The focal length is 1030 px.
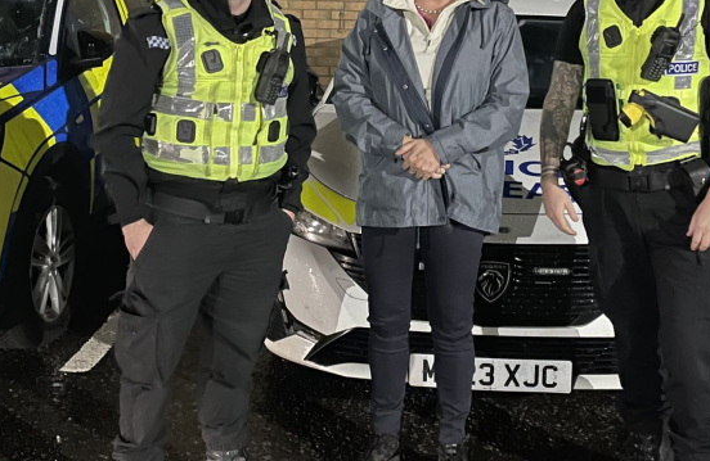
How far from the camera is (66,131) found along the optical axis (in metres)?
4.57

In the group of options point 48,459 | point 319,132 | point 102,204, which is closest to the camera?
point 48,459

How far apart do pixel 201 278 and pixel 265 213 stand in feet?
0.88

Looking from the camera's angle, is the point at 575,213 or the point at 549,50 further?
the point at 549,50

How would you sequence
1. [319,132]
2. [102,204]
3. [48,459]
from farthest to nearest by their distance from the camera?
[102,204]
[319,132]
[48,459]

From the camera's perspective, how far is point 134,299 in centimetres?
298

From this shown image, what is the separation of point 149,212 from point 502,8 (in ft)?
4.00

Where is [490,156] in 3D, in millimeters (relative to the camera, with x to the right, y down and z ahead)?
(422, -232, 3188)

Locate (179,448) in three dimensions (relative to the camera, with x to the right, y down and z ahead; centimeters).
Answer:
(-62, 77, 366)

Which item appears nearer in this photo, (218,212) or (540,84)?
(218,212)

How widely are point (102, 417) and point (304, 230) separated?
3.48 ft

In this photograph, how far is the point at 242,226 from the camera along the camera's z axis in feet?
9.89

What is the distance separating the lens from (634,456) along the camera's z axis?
3.29 metres

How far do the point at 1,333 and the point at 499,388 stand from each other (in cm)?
208

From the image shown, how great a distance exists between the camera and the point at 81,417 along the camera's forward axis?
12.8ft

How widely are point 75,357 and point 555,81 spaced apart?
7.98 feet

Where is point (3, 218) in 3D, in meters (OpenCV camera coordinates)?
(-1.35, -0.04, 3.99)

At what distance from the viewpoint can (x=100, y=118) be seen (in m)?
2.84

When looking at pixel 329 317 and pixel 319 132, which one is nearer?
pixel 329 317

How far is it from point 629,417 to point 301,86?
1.48 m

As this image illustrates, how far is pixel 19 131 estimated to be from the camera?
13.6ft

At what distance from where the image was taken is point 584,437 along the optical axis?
3.75 m

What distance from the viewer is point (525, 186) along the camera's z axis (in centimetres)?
382
